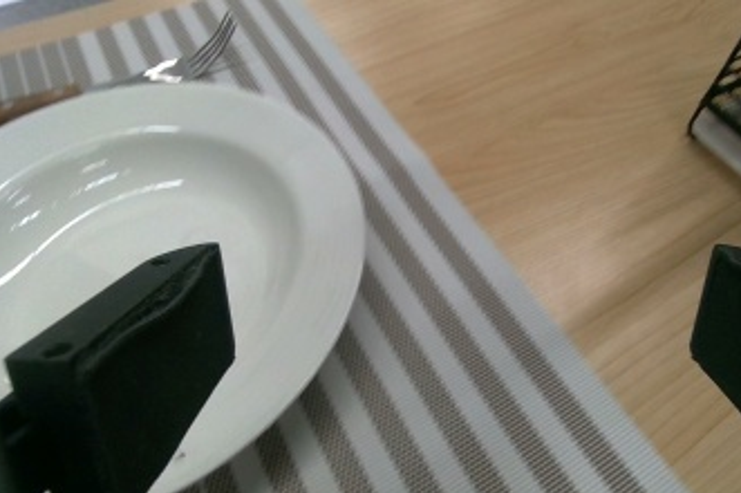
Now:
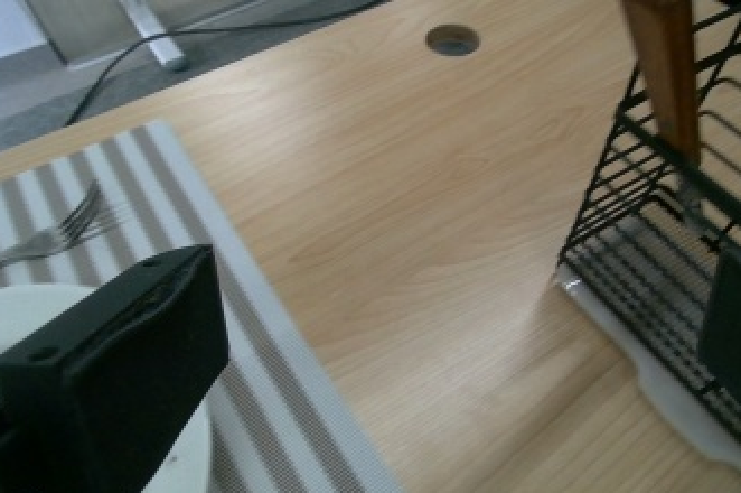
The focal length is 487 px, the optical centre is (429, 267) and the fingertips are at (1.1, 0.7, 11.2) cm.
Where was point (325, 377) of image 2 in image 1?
[457, 201]
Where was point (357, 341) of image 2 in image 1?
[486, 174]
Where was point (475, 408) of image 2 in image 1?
[609, 240]
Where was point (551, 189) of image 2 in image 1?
[677, 62]
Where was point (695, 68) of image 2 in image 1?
out of view
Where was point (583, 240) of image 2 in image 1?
[729, 90]
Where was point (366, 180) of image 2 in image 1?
[487, 42]
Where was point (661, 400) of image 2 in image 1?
out of view
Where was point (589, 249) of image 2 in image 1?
[736, 102]
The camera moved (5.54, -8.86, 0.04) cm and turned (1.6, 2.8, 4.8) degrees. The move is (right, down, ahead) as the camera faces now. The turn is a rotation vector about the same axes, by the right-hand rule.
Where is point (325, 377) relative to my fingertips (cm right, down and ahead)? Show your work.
In image 1: (457, 201)
Lens distortion: small
Corrected for the turn = (457, 201) rotated by (-1.6, -2.8, -4.8) degrees = (428, 214)
Parallax in y = 214 - 377 = -163 px
Pixels from centre = 214 - 267 = -53 px
Depth = (focal length * move down - pixels from centre * move ahead) / parallax = (487 * (-8.86) - (-53) * 0.04) / (-163) = (-4314.82 - (-2.12)) / (-163) = -4312.7 / (-163) = 26.5 cm
Right of the camera = (x - centre x) * depth / focal length = (325 - 429) * 26.5 / 487 = -5.7 cm
Down from the camera = (y - centre y) * depth / focal length = (377 - 267) * 26.5 / 487 = 6.0 cm
Offset = (right, down, depth) - fingertips = (-5.7, 6.0, 26.5) - (1.1, 0.7, 11.2) = (-6.8, 5.3, 15.3) cm
Between the fingers? no
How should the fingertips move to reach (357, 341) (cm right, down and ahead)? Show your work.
In image 1: (486, 174)
Lens distortion: small
Corrected for the turn = (486, 174) rotated by (-1.6, -2.8, -4.8) degrees = (454, 185)
Parallax in y = 185 - 341 = -156 px
Pixels from centre = 185 - 267 = -82 px
Depth = (focal length * move down - pixels from centre * move ahead) / parallax = (487 * (-8.86) - (-82) * 0.04) / (-156) = (-4314.82 - (-3.28)) / (-156) = -4311.54 / (-156) = 27.6 cm
Right of the camera = (x - centre x) * depth / focal length = (357 - 429) * 27.6 / 487 = -4.1 cm
Down from the camera = (y - centre y) * depth / focal length = (341 - 267) * 27.6 / 487 = 4.2 cm
Offset = (right, down, depth) - fingertips = (-4.1, 4.2, 27.6) - (1.1, 0.7, 11.2) = (-5.2, 3.5, 16.4) cm
Between the fingers? no
